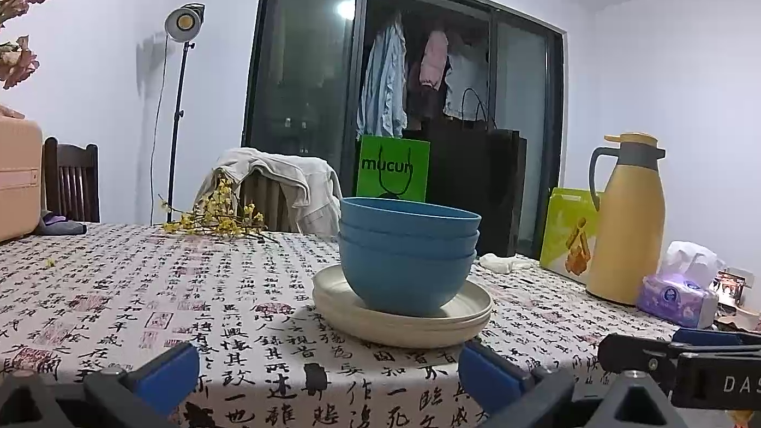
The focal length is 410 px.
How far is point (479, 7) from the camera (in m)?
2.673
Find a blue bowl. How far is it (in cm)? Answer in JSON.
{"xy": [402, 285], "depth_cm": 37.6}
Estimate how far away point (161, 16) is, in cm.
197.2
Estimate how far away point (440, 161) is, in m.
1.066
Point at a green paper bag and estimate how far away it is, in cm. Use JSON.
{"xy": [393, 166], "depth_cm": 100.3}
